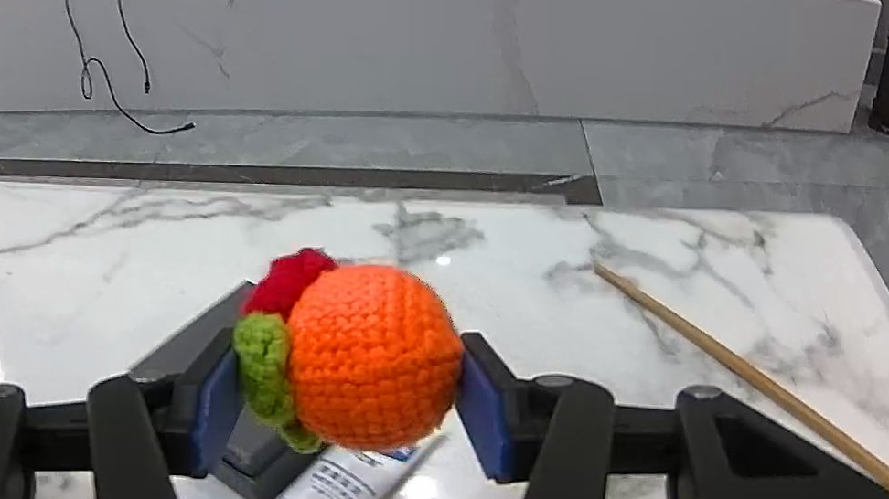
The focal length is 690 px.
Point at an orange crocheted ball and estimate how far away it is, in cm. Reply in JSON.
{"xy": [376, 346], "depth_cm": 12.0}
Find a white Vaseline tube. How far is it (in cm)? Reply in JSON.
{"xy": [346, 483], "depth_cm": 23.3}
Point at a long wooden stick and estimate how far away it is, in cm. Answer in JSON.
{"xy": [666, 313], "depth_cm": 29.8}
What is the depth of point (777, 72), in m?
1.12
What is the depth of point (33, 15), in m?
1.29
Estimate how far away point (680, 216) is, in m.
0.36
